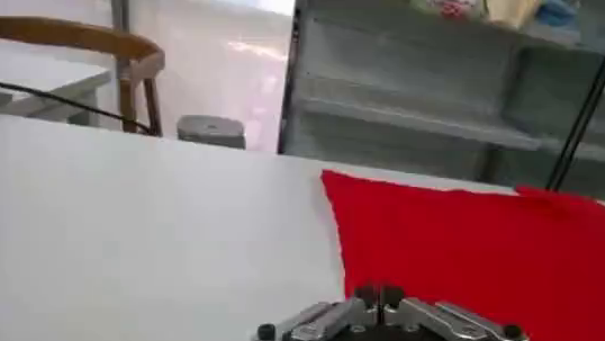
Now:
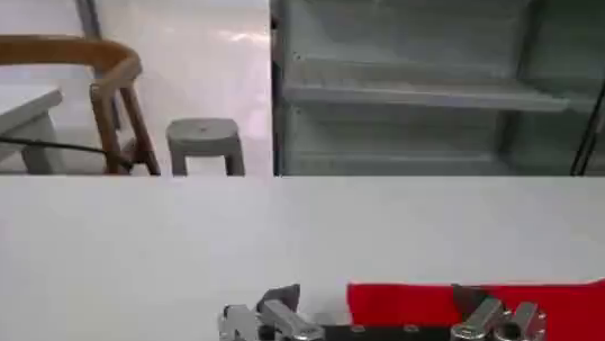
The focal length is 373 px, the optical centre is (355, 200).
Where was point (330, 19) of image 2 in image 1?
[341, 44]
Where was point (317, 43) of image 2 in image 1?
[327, 63]
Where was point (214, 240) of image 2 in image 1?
[249, 186]
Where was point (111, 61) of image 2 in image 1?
[139, 54]
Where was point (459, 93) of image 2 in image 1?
[447, 122]
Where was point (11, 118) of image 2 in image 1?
[77, 89]
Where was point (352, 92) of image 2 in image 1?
[353, 109]
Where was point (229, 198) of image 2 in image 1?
[259, 164]
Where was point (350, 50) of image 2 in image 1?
[355, 73]
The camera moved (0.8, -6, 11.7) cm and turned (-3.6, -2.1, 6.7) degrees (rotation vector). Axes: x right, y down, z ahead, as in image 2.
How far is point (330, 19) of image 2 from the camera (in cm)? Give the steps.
Match in image 1: (341, 44)
Lens distortion: small
With the camera's turn undone = (341, 44) rotated by (3.6, 2.1, -6.7) degrees = (334, 18)
Shift in x = 334 − 330 = 4 px, too small to triangulate
Estimated depth ≈ 129.4 cm
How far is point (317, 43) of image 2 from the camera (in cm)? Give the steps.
Match in image 1: (327, 63)
Lens distortion: small
With the camera's turn undone = (327, 63) rotated by (3.6, 2.1, -6.7) degrees = (323, 40)
Shift in x = 323 − 317 = 6 px, too small to triangulate
Estimated depth ≈ 132.8 cm
